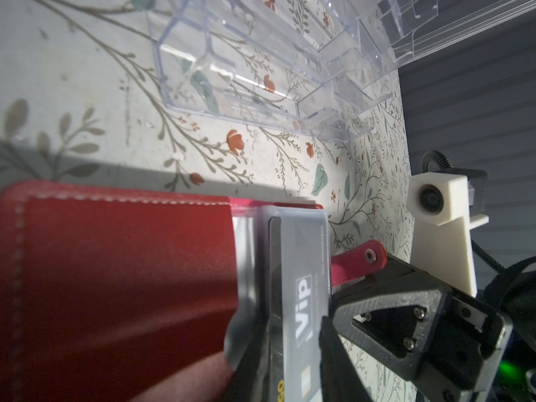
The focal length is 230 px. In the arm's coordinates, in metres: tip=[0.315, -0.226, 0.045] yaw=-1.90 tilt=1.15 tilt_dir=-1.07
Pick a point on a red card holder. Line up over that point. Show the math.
Red card holder: pixel (114, 300)
Spot straight below the gripper: (285, 327)
Gap right in the picture ≈ -0.060 m
Gap up in the picture ≈ 0.015 m
Picture right, in the arm's axes = (cos(yaw), sin(yaw)) = (cos(-1.90), sin(-1.90)) = (-0.323, -0.946)
Picture up, in the arm's axes = (-sin(yaw), cos(yaw)) = (0.946, -0.323)
Move = gap right × picture right + gap up × picture up = -0.060 × (-0.323, -0.946) + 0.015 × (0.946, -0.323) = (0.034, 0.052) m
New position = tip + move = (0.315, -0.226) + (0.034, 0.052) = (0.349, -0.174) m
Length of the move = √(0.034² + 0.052²) = 0.062 m
Lined up before moving (within 0.02 m)? 0.062 ≥ 0.02, so no
